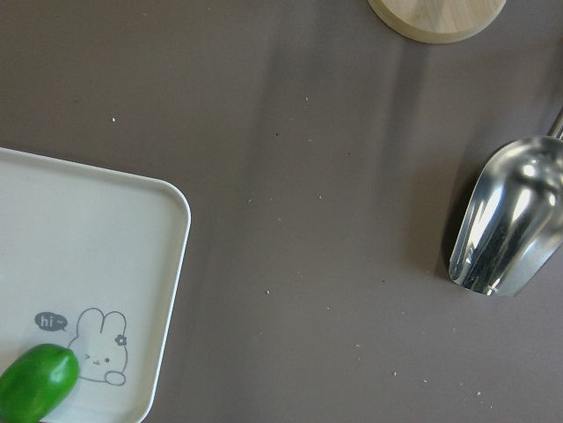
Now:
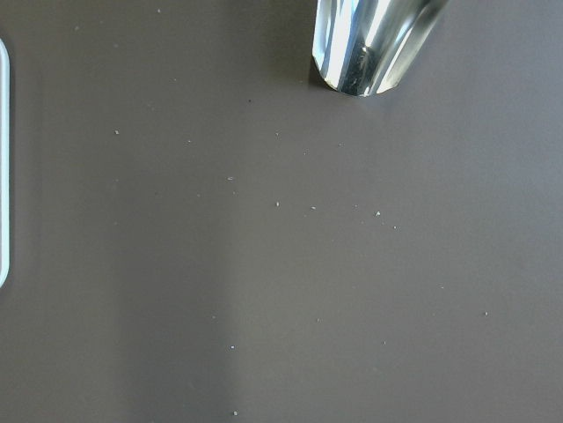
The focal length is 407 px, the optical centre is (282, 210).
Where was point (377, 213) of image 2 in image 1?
[478, 393]
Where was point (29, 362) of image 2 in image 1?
out of view
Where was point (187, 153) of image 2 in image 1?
[324, 318]
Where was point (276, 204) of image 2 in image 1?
[394, 373]
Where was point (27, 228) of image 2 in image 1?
[173, 365]
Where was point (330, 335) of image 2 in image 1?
out of view
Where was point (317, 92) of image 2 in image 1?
[440, 282]
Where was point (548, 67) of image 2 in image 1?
out of view
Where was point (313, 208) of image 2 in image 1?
[425, 381]
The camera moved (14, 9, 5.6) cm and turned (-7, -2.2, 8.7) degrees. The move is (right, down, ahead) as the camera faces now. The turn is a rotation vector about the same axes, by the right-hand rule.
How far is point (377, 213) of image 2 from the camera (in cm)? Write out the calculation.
In image 1: (478, 393)
Lens distortion: small
Without the rotation = (478, 393) rotated by (7, 2.2, -8.7) degrees = (510, 308)
Shift in x = 510 - 377 = 133 px
Pixels from centre = 510 - 282 = 228 px
Depth = (focal length × move right - pixels from centre × move ahead) / shift = (407 × 14 - 228 × 5.6) / 133 = (5698 - 1276.8) / 133 = 4421.2 / 133 = 33.2 cm
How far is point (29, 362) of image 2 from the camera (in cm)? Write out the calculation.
In image 1: out of view, so can't triangulate
Depth ≈ 33.4 cm
